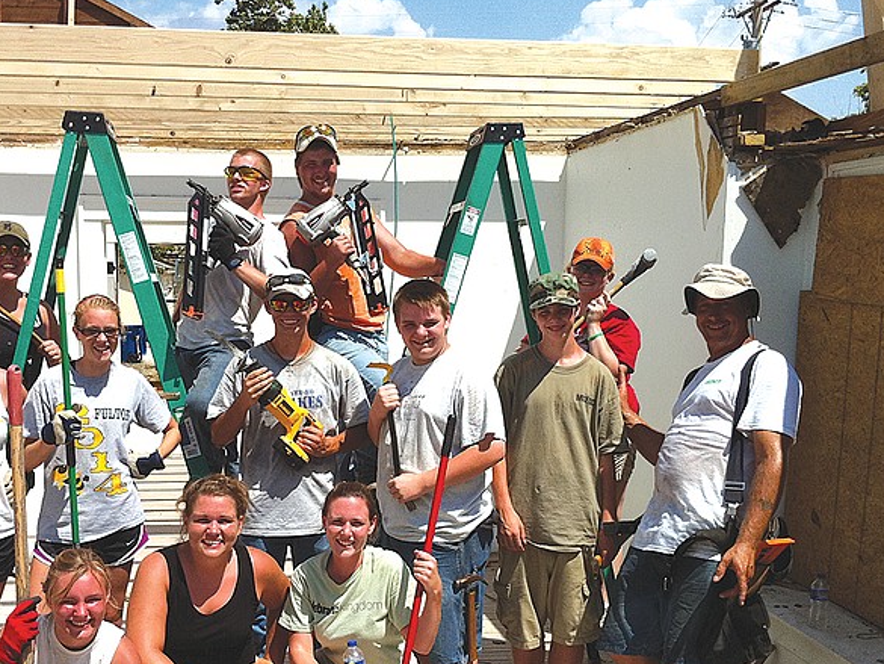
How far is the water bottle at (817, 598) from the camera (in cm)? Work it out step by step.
Edges: (818, 574), (818, 628)
Actual size ≈ 18.4 cm
Size in the image = 628 - 574 = 54 px
Focal length ≈ 1010 px
Distance = focal length · actual size / size in the image = 1010 · 18.4 / 54 = 344.1 cm
